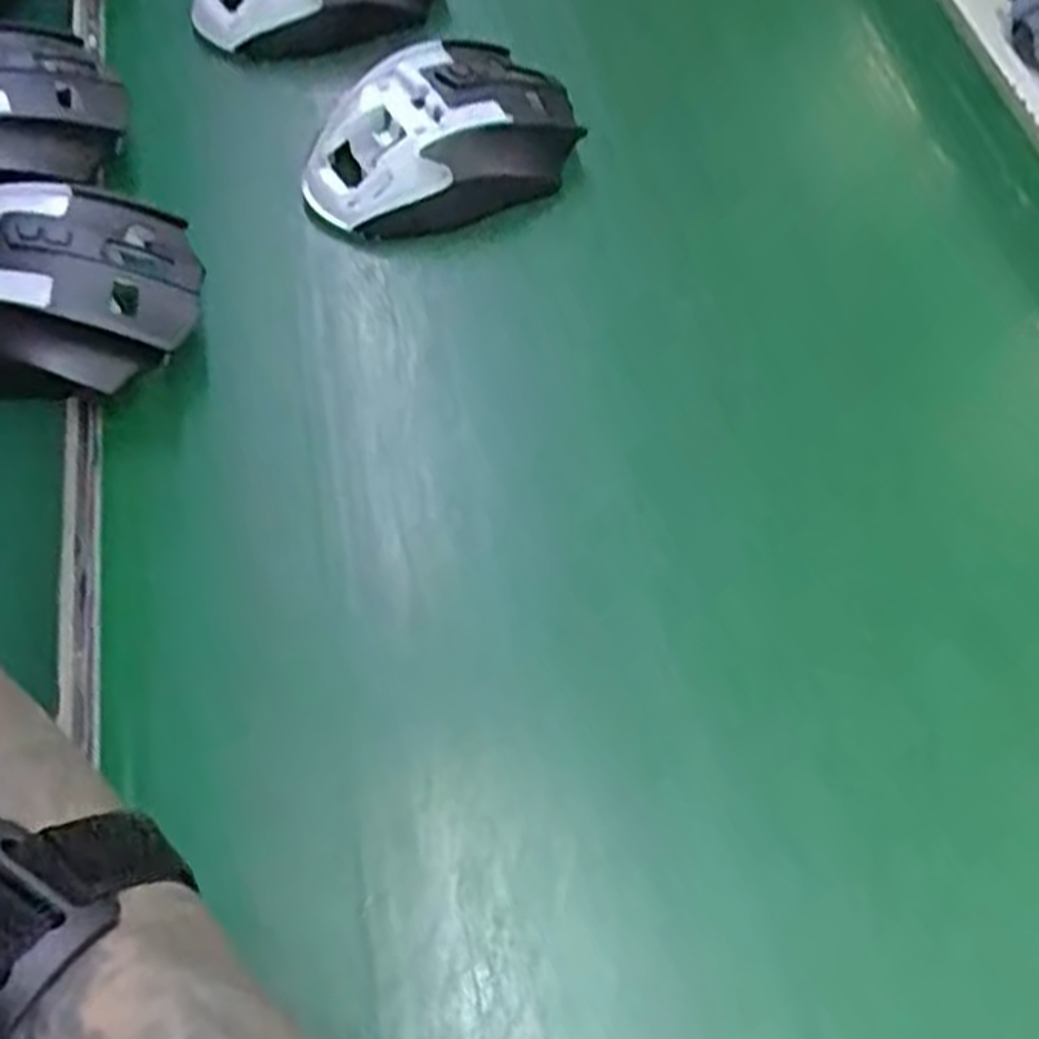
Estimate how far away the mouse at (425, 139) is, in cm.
42.7
